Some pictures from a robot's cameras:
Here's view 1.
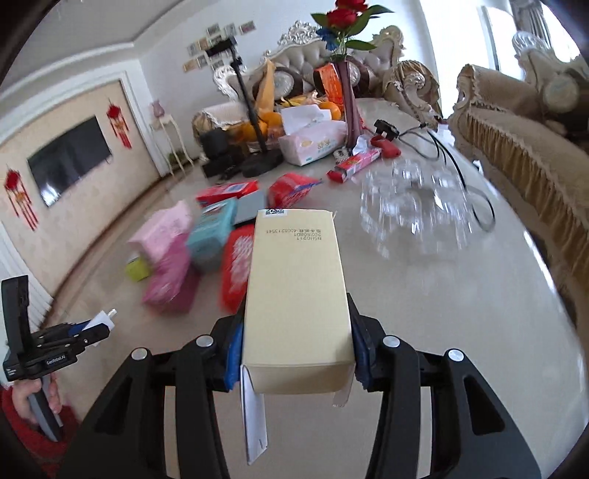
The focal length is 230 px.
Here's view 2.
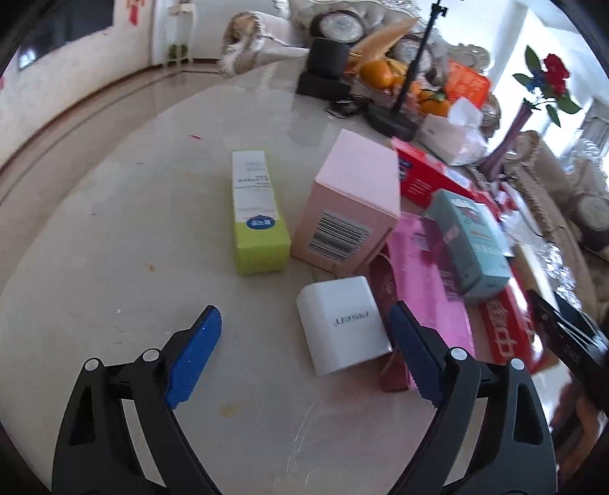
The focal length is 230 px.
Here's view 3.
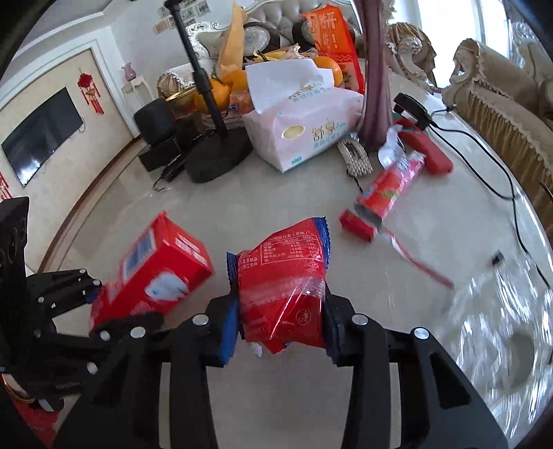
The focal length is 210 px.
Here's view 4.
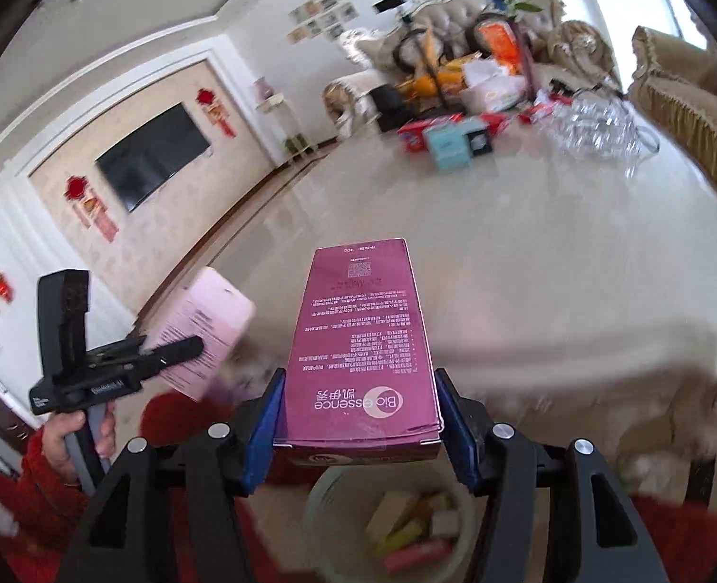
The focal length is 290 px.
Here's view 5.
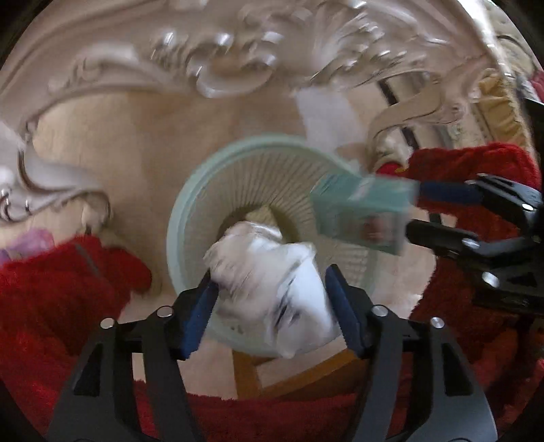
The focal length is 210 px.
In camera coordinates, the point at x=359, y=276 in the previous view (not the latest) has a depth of 13.9 centimetres.
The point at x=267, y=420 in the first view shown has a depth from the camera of 11.7 centimetres.
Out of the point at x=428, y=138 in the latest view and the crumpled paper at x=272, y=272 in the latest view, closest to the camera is the crumpled paper at x=272, y=272 in the latest view.
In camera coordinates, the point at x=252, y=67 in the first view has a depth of 166.0 centimetres.
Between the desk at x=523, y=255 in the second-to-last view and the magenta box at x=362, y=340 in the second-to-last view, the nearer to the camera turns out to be the magenta box.
